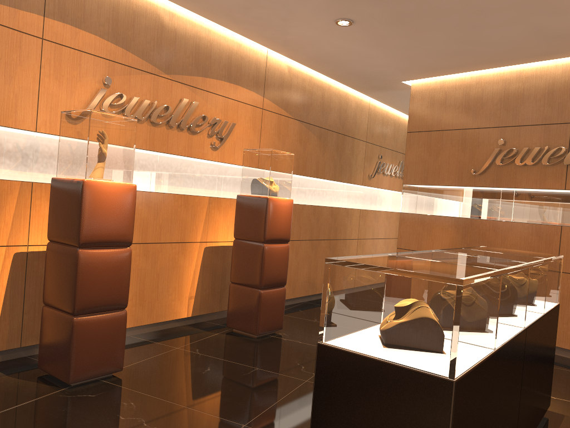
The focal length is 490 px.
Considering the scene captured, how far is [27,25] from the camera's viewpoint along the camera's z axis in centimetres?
385

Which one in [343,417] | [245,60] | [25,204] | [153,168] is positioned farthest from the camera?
[245,60]

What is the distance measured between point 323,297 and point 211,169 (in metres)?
3.65

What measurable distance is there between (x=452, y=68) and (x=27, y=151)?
495cm

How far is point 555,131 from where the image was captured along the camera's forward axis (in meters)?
5.62

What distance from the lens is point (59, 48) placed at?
4072 mm

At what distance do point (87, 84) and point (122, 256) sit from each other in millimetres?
1612

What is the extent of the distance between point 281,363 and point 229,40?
3567 millimetres

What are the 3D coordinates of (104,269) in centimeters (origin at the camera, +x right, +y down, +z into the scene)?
(-133, 41, 364)

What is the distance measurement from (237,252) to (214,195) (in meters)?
0.74

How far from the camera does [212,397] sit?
359 cm

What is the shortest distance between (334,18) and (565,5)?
6.64ft

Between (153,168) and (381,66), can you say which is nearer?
(153,168)

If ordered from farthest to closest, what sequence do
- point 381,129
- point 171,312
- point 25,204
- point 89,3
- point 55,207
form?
point 381,129 → point 171,312 → point 89,3 → point 25,204 → point 55,207

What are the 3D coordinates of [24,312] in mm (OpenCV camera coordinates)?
(-2120, 799, 4014)

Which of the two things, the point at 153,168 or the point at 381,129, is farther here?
the point at 381,129

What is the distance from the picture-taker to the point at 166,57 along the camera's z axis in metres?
4.94

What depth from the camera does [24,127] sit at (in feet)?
12.8

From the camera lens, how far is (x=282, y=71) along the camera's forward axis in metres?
6.44

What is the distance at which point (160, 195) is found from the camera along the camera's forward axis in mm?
5014

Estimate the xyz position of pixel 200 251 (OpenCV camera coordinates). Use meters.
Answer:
(-0.95, 0.41, 5.52)

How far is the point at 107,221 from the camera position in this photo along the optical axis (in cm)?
363

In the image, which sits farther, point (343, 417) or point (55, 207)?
point (55, 207)
